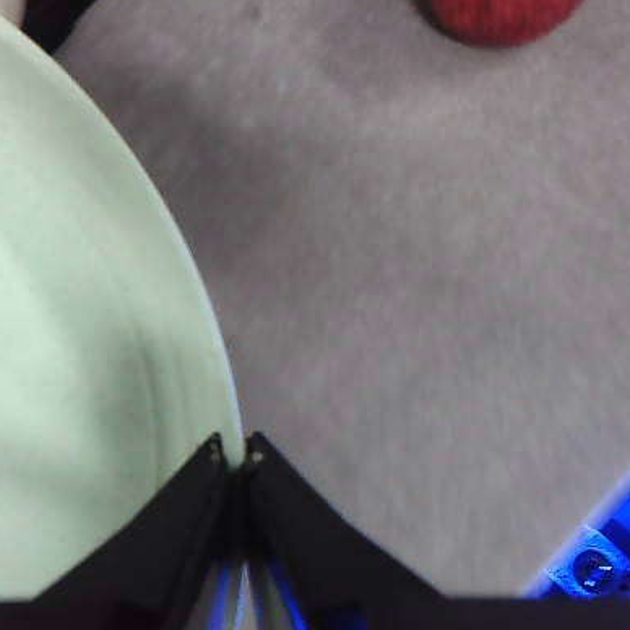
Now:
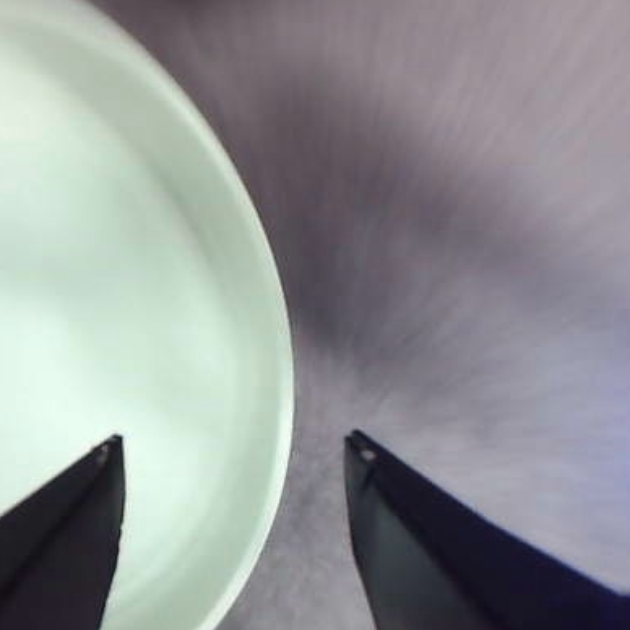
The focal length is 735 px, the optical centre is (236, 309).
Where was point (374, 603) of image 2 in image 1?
on the gripper
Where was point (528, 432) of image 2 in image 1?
[554, 345]
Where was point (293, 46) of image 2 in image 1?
[447, 119]
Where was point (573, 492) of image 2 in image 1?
[577, 383]
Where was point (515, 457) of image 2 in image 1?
[545, 359]
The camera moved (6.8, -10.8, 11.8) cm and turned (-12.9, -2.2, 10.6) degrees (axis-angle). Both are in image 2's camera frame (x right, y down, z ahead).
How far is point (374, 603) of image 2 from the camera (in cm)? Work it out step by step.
In image 1: it moves with the camera, so can't triangulate
Depth ≈ 11.5 cm
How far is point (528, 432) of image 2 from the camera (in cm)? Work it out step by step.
In image 1: (554, 345)
Lens distortion: small
Corrected for the turn = (554, 345) rotated by (12.9, 2.2, -10.6) degrees = (582, 113)
Disparity in y = 113 − 432 = -319 px
Pixels from centre = 113 − 309 = -196 px
Depth = (focal length × move down − pixels from centre × move ahead) ÷ disparity = (735 × (-10.8) − (-196) × 11.8) ÷ (-319) = (-7938 − (-2312.8)) ÷ (-319) = -5625.2 ÷ (-319) = 17.6 cm
